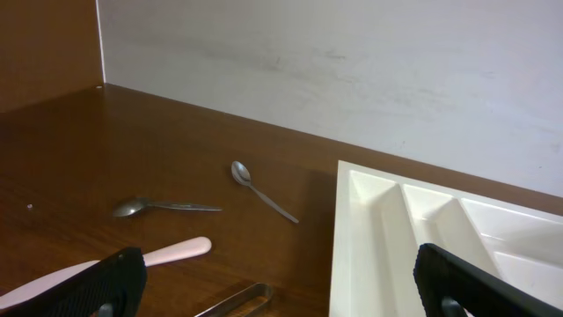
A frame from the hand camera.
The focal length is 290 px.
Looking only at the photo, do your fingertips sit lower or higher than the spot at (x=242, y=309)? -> higher
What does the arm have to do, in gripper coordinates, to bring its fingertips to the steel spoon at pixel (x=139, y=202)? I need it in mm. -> 173 left; 126 down; 214 forward
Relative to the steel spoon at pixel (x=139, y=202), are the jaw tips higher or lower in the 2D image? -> lower
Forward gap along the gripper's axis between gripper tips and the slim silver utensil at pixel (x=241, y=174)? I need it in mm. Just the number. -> 312
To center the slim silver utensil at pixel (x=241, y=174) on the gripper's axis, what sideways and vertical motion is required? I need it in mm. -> 63 left; 142 down
